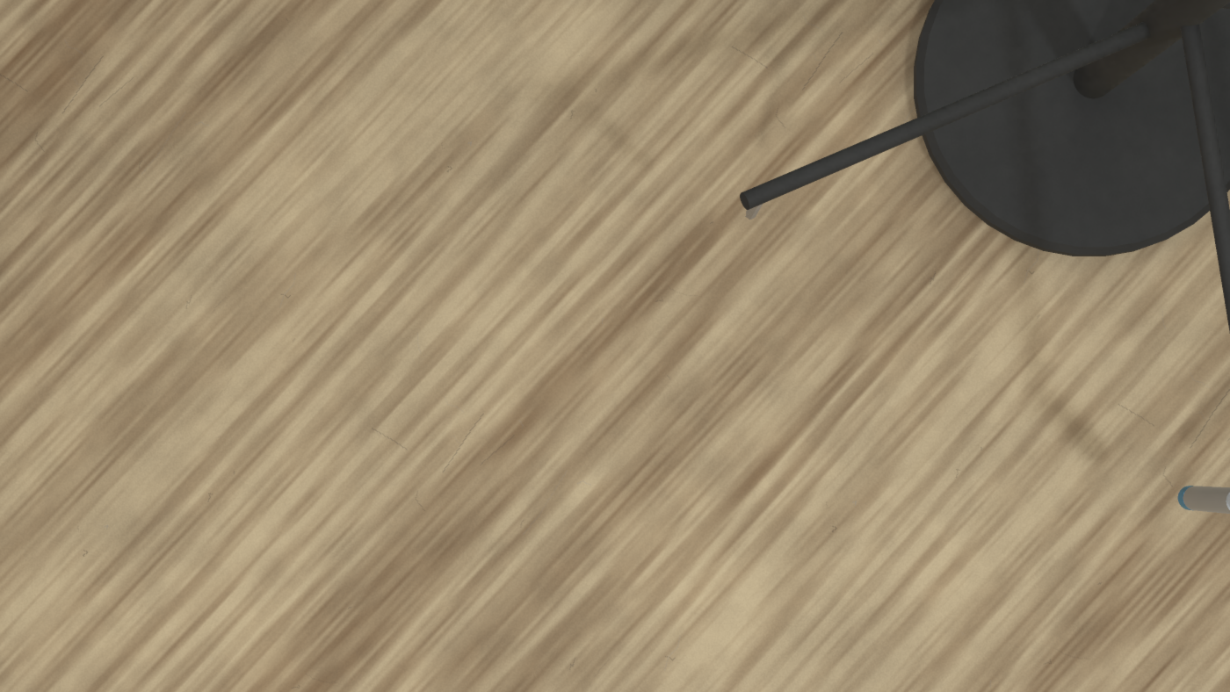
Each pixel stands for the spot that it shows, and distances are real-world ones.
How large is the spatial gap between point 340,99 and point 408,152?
0.124 feet

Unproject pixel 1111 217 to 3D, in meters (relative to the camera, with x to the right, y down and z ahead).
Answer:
(0.213, -0.055, 0.880)

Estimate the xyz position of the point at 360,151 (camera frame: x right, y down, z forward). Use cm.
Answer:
(-11.1, -8.5, 89.6)

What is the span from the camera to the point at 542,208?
89.4cm

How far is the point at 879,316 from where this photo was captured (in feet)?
2.926

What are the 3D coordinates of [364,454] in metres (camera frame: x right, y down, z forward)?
(-0.109, 0.047, 0.889)

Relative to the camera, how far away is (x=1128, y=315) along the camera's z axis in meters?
0.892

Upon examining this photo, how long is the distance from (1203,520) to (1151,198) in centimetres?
14.1

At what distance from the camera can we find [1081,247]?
2.885 feet

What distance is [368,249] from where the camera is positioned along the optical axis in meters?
0.894

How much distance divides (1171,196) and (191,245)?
0.424 m

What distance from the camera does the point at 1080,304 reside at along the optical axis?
892 millimetres

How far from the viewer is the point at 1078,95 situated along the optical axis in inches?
34.76

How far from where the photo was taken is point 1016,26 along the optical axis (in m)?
0.885

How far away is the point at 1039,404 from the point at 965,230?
8.2cm

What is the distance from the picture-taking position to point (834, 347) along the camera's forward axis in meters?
0.891

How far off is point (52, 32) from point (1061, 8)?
0.440 meters

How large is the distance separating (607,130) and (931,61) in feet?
0.470
